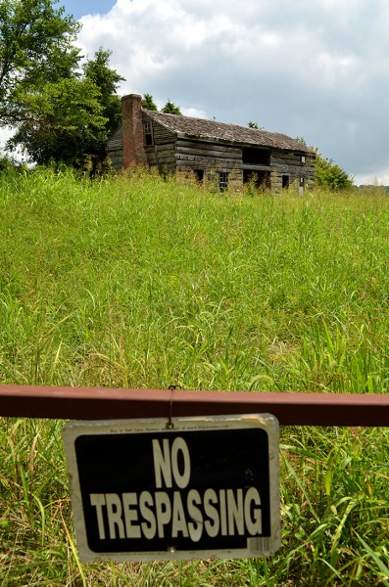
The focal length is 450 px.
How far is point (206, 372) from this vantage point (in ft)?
9.53

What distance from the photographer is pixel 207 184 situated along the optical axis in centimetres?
1044

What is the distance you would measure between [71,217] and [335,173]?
131ft

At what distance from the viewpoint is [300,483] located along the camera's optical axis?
175 cm

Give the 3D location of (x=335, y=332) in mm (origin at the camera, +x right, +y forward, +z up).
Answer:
(1103, 3479, -302)

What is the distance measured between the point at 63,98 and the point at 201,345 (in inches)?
784

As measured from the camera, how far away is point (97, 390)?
100 centimetres

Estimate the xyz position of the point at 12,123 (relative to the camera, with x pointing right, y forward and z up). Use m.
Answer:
(-8.39, 20.48, 7.82)

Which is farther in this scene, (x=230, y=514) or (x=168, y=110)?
(x=168, y=110)

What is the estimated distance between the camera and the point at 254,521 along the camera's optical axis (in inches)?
40.1

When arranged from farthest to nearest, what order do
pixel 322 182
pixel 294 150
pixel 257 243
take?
pixel 322 182
pixel 294 150
pixel 257 243

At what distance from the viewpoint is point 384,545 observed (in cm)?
158

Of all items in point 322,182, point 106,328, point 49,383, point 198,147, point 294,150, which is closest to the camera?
point 49,383

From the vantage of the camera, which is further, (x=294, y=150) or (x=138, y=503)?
(x=294, y=150)

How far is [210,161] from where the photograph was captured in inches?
825

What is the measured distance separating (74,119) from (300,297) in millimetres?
19705

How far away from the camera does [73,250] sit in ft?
19.4

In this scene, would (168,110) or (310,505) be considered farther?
(168,110)

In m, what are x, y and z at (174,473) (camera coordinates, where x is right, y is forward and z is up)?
(-0.04, 1.00, -0.40)

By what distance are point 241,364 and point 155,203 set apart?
5589 mm

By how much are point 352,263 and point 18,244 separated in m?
4.20

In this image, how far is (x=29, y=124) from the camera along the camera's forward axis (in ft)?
67.3

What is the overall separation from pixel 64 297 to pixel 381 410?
4.00m
